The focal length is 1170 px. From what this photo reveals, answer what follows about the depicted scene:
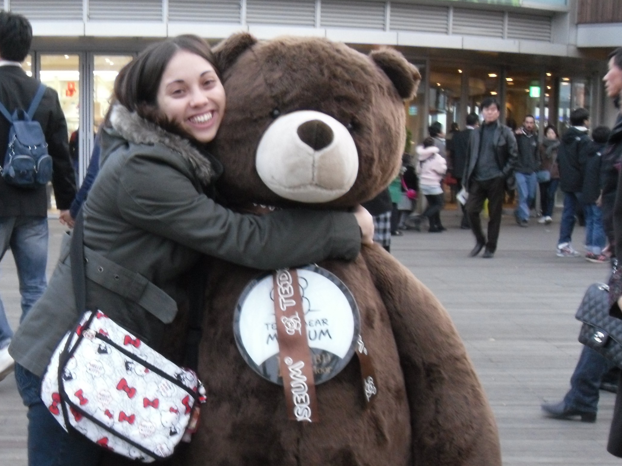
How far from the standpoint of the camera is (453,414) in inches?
122

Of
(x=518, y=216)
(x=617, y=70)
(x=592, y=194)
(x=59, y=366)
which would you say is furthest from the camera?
(x=518, y=216)

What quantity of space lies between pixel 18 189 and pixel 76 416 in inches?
163

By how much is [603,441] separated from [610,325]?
2.60 metres

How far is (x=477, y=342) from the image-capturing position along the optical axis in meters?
8.71

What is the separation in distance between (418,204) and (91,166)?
18.9 meters

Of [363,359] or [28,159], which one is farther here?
[28,159]

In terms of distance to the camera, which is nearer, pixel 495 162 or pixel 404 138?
pixel 404 138

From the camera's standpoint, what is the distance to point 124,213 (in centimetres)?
284

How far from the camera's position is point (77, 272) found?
2.89m

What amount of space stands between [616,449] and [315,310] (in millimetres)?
1190

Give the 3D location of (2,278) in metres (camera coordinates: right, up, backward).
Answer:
(-3.31, -0.48, -12.33)

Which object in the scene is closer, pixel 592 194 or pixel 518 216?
pixel 592 194

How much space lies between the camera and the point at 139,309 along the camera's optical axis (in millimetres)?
2909

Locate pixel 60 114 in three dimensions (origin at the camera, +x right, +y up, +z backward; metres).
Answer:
(-1.51, 0.72, -7.00)

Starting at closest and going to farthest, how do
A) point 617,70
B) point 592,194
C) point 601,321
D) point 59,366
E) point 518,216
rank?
point 59,366, point 601,321, point 617,70, point 592,194, point 518,216

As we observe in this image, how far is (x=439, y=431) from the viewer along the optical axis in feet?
10.1

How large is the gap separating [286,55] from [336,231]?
47 cm

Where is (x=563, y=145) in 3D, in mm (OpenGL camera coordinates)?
(3452, 1192, -16575)

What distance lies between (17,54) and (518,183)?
51.9 ft

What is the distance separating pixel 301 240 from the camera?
2922mm

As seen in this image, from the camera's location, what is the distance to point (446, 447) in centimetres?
308

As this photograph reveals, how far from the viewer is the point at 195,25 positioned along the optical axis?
64.2 feet
